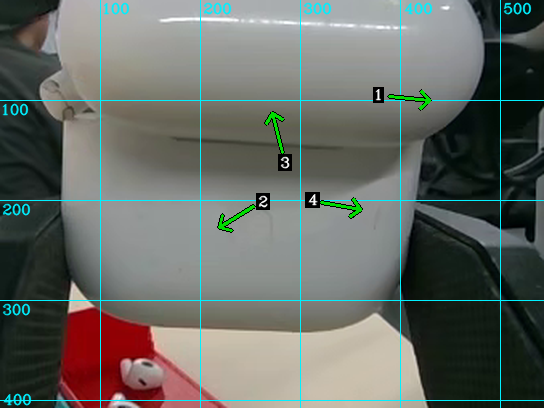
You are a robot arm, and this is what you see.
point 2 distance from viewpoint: 3 inches
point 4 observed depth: 3 inches
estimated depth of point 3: 3 inches
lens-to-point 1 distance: 3 inches
